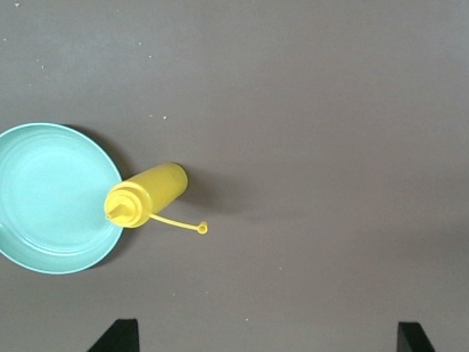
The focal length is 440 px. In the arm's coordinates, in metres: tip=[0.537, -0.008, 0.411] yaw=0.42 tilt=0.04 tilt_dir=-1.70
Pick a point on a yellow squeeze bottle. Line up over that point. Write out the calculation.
Yellow squeeze bottle: at (134, 201)
Going straight down, the gripper lands at: (296, 170)
Error right in the image ≈ -0.153 m
Error up in the image ≈ -0.007 m
Image right, in the arm's axes = (cos(yaw), sin(yaw)) = (cos(0.42), sin(0.42)) = (0.913, 0.408)
Image up, in the arm's axes = (-sin(yaw), cos(yaw)) = (-0.408, 0.913)
Move = error right · image right + error up · image up = -0.153 · (0.913, 0.408) + (-0.007) · (-0.408, 0.913) = (-0.137, -0.069) m
Goal = tip + move = (0.537, -0.008) + (-0.137, -0.069) = (0.400, -0.077) m
Length of the move = √((-0.137)² + (-0.069)²) = 0.153 m
Lined up before the move (within 0.02 m)? 0.153 ≥ 0.02, so no
